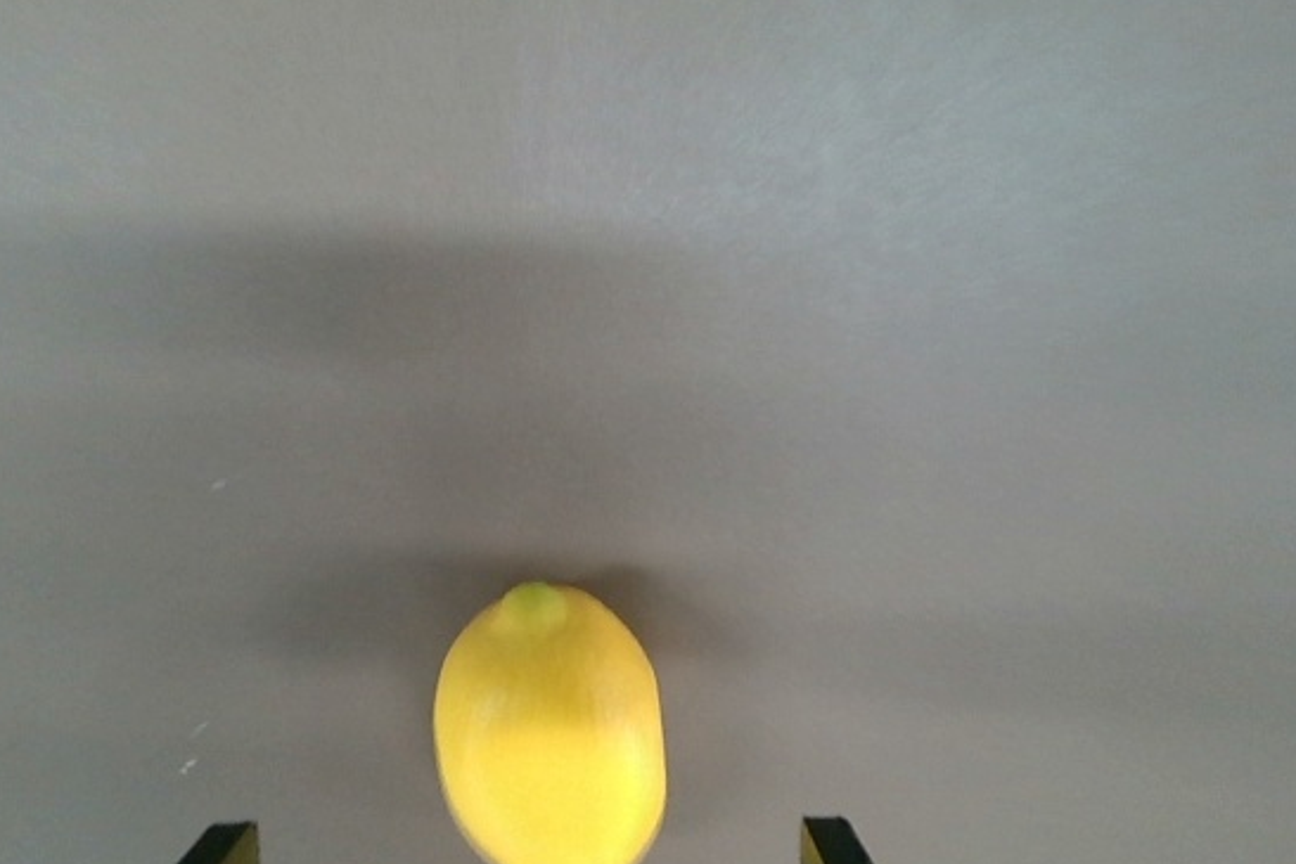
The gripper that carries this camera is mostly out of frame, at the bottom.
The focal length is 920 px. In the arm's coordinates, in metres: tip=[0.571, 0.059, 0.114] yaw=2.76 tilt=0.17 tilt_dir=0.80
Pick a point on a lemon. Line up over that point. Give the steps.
Lemon: pixel (548, 742)
Going straight down, the gripper lands at: (564, 656)
Error right in the picture: about -0.004 m
Error up in the picture: about -0.020 m
Picture right, in the arm's axes = (cos(yaw), sin(yaw)) = (cos(2.76), sin(2.76)) = (-0.928, 0.372)
Picture up, in the arm's axes = (-sin(yaw), cos(yaw)) = (-0.372, -0.928)
Move = error right * picture right + error up * picture up = -0.004 * (-0.928, 0.372) + (-0.020) * (-0.372, -0.928) = (0.011, 0.017) m
Target = tip + move = (0.571, 0.059) + (0.011, 0.017) = (0.582, 0.076) m
Length of the move = sqrt(0.011^2 + 0.017^2) = 0.02025 m
Lined up to begin with (within 0.02 m)? 0.02025 >= 0.02, so no
